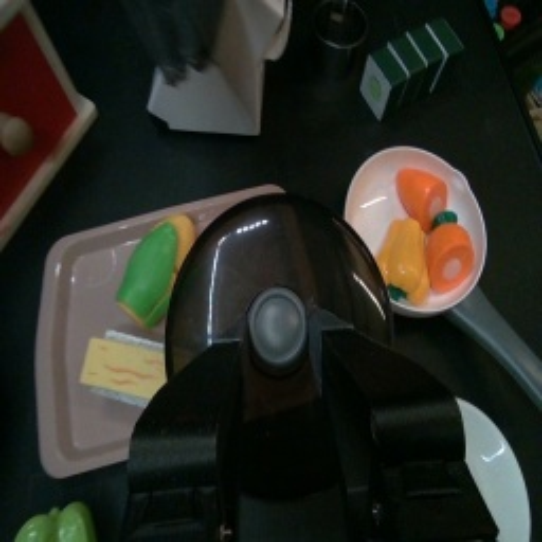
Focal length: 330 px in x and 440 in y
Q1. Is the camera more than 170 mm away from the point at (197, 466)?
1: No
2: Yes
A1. 1

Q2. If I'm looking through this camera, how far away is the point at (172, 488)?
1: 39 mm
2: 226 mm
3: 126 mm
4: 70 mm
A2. 4

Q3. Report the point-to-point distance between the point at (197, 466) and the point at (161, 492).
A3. 9 mm

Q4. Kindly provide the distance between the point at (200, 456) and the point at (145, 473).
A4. 12 mm

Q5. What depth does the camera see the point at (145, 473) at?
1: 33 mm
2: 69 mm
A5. 2

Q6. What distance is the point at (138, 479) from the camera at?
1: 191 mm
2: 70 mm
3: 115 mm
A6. 2

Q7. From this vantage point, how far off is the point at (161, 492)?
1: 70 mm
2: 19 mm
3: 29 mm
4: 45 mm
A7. 1

